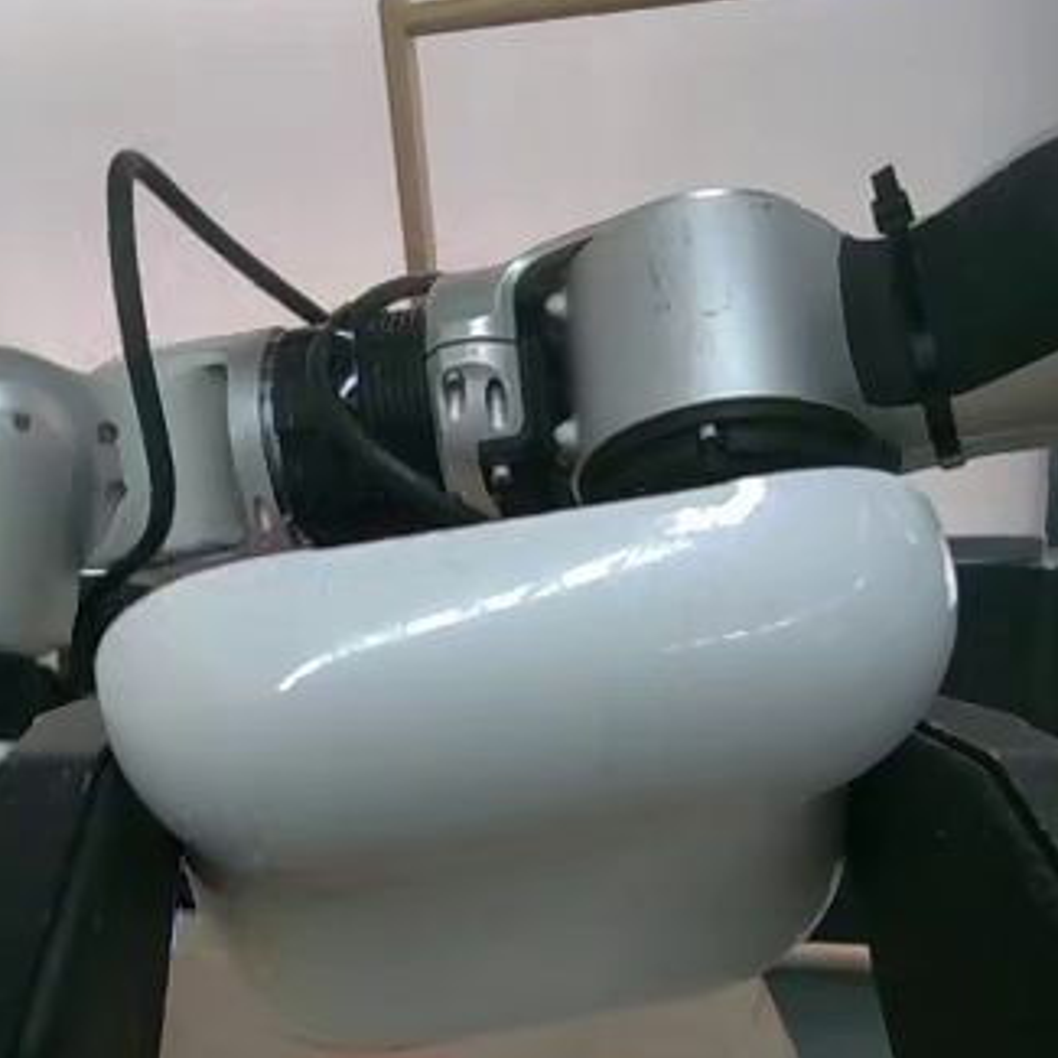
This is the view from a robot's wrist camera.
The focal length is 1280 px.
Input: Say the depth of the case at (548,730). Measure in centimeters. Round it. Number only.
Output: 8
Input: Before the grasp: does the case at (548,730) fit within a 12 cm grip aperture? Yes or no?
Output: yes
